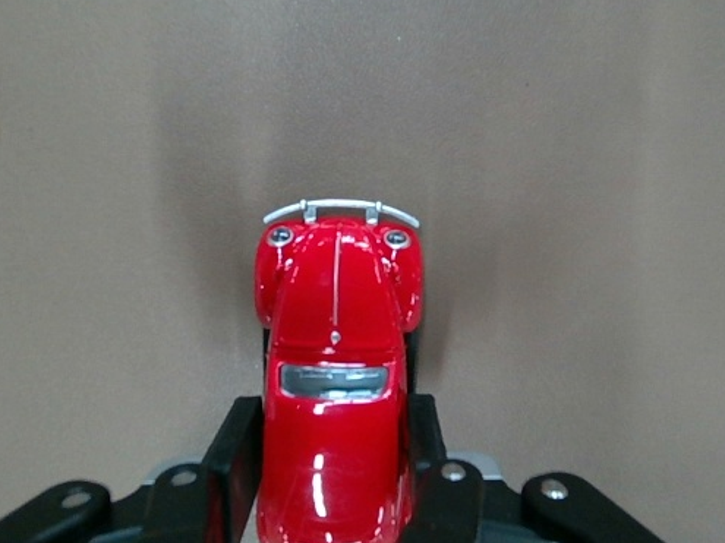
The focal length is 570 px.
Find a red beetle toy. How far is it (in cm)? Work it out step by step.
Position in the image: (339, 278)
Edge pixels: (265, 378), (412, 378)
Size in pixels = 412 − 265 = 147 px
True size ≈ 3.7 cm
Distance = focal length × true size ÷ size in pixels = 570 × 3.7 ÷ 147 = 14.3 cm
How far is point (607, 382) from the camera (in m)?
0.170
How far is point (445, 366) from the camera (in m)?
0.169
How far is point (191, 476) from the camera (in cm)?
11.7
